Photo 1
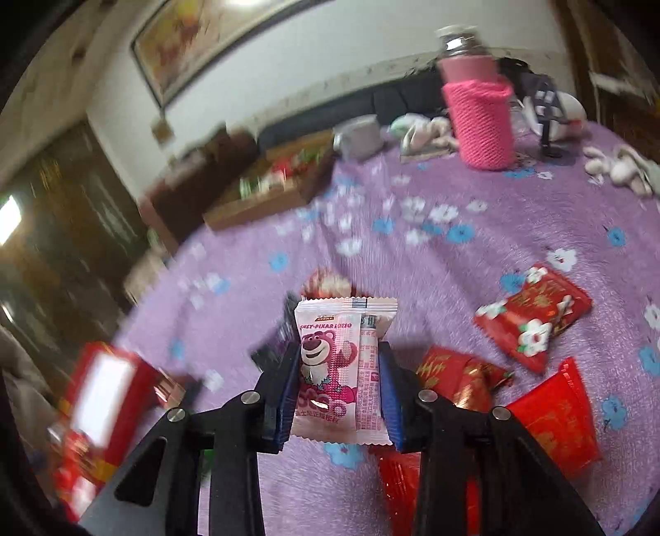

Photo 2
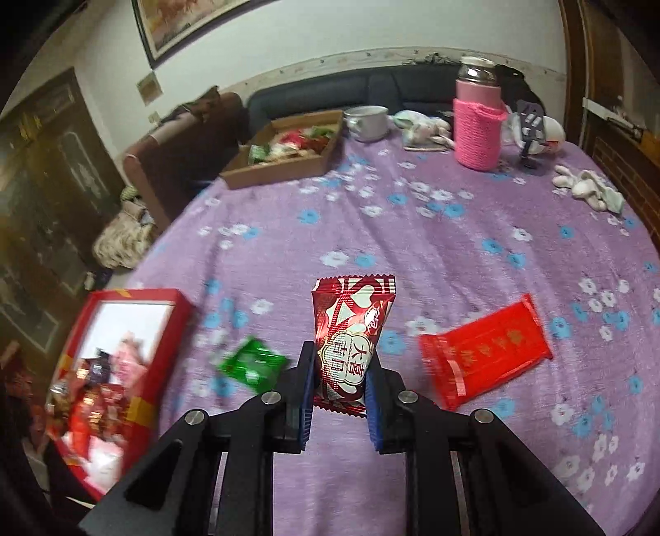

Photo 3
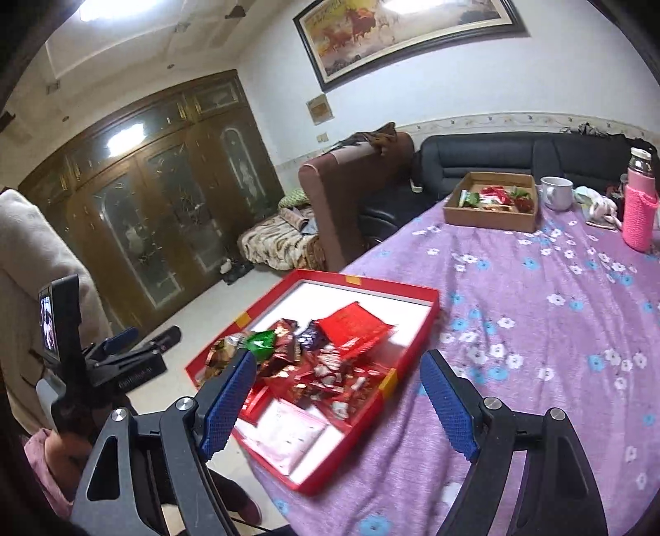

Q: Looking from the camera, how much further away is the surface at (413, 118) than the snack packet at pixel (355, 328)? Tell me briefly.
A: 135.1 cm farther.
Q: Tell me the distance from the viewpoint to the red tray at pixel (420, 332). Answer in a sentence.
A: That's 25.3 cm.
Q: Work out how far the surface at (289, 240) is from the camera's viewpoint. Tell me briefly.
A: Roughly 193.2 cm from the viewpoint.
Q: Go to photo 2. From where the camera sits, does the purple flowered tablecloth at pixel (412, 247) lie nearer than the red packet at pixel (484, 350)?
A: Nope
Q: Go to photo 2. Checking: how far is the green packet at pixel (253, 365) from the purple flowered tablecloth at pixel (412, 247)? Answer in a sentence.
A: That's roughly 18.8 cm.
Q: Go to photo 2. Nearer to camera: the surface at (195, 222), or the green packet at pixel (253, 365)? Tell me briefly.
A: Should be the green packet at pixel (253, 365).
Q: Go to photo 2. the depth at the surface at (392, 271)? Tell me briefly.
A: Close to 23.8 cm.
